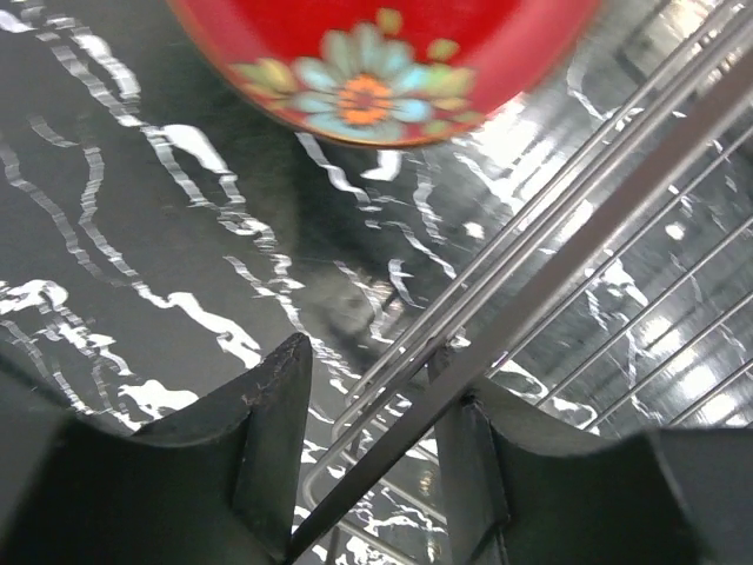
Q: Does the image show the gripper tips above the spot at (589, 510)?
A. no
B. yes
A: B
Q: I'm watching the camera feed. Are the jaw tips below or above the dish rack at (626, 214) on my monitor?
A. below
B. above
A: A
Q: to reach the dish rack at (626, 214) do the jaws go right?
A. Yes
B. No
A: A
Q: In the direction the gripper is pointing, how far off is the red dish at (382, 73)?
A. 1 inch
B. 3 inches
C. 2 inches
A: B
